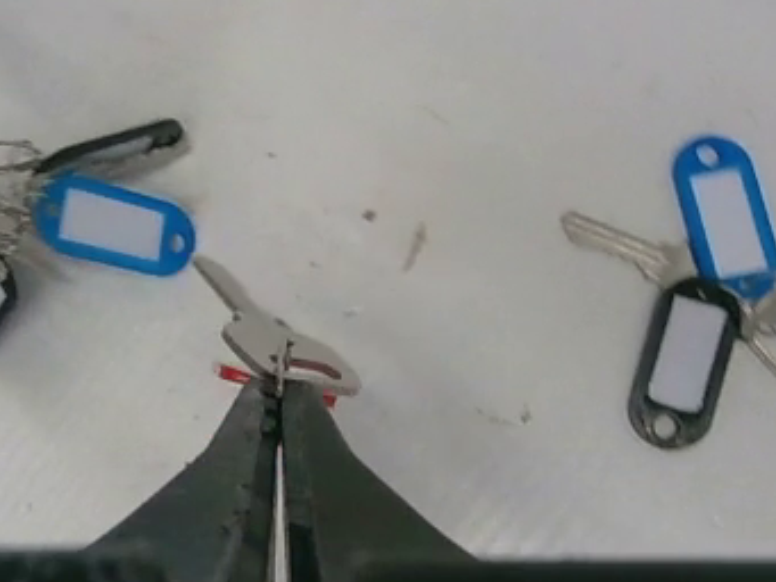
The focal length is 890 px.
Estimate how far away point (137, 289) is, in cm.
26.4
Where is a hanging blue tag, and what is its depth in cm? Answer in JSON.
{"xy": [112, 223], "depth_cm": 26.2}
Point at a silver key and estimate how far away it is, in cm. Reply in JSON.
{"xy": [267, 339], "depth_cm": 25.5}
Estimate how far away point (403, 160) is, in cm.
26.4
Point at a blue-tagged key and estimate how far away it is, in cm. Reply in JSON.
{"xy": [729, 217], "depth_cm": 24.8}
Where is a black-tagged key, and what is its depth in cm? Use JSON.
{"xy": [686, 362], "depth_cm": 24.0}
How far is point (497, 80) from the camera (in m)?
0.265
